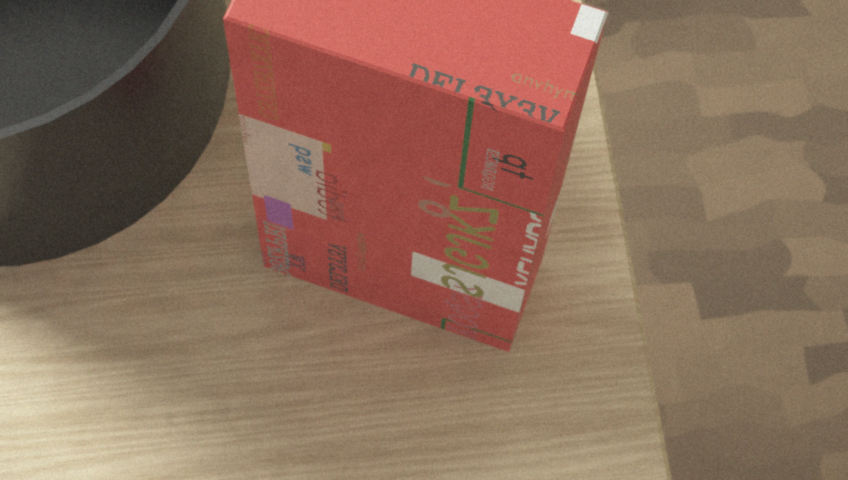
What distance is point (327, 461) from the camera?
505mm

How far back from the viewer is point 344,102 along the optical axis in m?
0.401

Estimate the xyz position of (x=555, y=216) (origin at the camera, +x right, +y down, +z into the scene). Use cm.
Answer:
(4.8, -0.9, 54.5)

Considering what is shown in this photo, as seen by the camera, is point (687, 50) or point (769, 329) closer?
point (769, 329)

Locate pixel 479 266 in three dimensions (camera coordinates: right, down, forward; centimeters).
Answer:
(1.7, 0.8, 46.6)

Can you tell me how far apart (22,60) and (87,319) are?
10.7 cm

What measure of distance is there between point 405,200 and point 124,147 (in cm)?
10.5

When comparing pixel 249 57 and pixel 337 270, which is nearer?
pixel 249 57

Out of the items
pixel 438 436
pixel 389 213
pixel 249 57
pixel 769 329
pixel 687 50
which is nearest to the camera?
pixel 249 57

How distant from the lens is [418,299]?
1.668ft

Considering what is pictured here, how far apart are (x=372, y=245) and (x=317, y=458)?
0.079 metres

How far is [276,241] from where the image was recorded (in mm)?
507

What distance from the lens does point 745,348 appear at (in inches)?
57.35

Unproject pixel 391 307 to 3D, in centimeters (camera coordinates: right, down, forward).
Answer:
(-1.1, 2.4, 52.4)

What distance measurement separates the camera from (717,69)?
1.585 metres

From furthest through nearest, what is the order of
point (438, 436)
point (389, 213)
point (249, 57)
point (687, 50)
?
point (687, 50), point (438, 436), point (389, 213), point (249, 57)

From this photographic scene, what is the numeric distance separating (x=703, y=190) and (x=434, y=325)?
1043 millimetres

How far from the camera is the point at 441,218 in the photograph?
44.5cm

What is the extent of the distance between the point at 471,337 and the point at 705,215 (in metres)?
1.029

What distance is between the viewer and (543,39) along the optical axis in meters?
0.384

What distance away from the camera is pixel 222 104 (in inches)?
21.86

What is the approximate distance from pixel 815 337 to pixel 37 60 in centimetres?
105.9

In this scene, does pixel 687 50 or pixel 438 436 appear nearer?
pixel 438 436
